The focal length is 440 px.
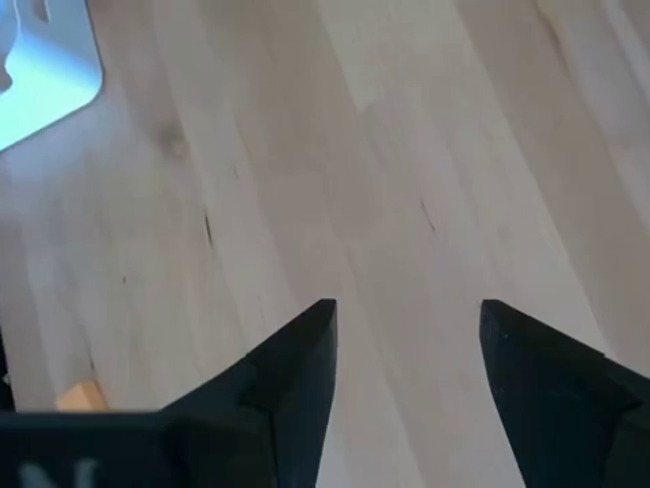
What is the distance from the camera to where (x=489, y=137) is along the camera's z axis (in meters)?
0.293

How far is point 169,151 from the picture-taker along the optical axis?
0.380m

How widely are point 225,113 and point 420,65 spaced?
161 millimetres

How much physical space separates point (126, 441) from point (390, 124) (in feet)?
1.006

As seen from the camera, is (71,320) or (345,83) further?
(71,320)

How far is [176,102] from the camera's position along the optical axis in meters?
0.382

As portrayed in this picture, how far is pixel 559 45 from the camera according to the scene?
0.926ft

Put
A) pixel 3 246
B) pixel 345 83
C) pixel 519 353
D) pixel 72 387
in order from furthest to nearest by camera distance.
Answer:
pixel 3 246
pixel 72 387
pixel 345 83
pixel 519 353

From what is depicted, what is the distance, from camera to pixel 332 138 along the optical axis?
331 mm

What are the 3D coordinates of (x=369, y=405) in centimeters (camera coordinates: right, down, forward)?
(3.1, 11.3, 30.4)

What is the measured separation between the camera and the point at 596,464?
0.057m

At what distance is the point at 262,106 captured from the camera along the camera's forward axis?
1.161ft

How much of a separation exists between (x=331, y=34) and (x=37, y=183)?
0.306 m

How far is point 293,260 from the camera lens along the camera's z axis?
33.3 cm

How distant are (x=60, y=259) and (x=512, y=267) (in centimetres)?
38.2

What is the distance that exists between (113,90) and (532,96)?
355 mm

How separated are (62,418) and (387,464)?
30.0 cm

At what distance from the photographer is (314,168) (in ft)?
1.095

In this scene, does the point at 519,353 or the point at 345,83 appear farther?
the point at 345,83

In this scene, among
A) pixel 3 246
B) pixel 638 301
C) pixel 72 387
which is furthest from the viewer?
pixel 3 246

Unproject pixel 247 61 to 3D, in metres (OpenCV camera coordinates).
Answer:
(-0.063, -0.149, 0.362)

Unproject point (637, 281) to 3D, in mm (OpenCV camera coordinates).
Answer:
(194, 23, 255)

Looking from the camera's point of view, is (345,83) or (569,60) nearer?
(569,60)
